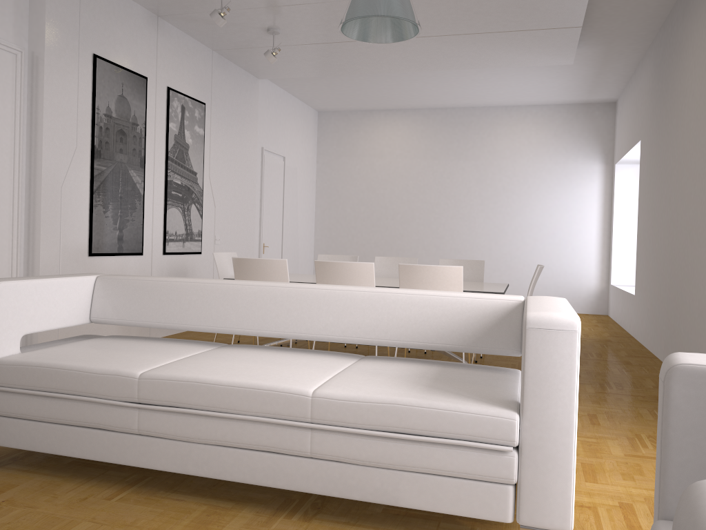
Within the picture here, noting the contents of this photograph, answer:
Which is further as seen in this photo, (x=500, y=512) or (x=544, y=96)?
(x=544, y=96)

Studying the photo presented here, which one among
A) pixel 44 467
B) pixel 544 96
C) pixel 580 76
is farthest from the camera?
pixel 544 96

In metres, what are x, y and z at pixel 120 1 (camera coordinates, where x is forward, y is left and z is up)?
(5.69, 2.16, 2.33)

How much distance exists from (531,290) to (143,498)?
3.52 meters

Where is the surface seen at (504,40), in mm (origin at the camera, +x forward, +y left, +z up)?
(6667, -1651, 2308)

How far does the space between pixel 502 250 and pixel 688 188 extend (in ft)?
17.6

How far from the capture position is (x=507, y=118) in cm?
1052

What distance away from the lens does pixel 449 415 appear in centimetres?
214

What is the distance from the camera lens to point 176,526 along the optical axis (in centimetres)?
227

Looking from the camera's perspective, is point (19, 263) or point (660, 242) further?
point (660, 242)

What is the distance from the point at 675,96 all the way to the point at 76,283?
5.48 metres

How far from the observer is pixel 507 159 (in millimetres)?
10532

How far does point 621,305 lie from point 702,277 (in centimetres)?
418

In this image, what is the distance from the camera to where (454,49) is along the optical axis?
7.02m

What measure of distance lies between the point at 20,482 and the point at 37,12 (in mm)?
3802

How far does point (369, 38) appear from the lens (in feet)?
11.8

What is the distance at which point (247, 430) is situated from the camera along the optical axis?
2.36 metres

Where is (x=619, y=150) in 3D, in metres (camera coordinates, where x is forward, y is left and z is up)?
(9.44, -4.11, 1.56)

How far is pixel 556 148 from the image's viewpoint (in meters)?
10.3

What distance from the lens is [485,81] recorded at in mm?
9024

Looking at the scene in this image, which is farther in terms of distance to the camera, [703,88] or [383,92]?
[383,92]

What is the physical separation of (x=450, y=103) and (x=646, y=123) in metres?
3.84

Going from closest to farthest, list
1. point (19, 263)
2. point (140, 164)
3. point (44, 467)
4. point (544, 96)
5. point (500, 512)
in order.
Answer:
point (500, 512)
point (44, 467)
point (19, 263)
point (140, 164)
point (544, 96)
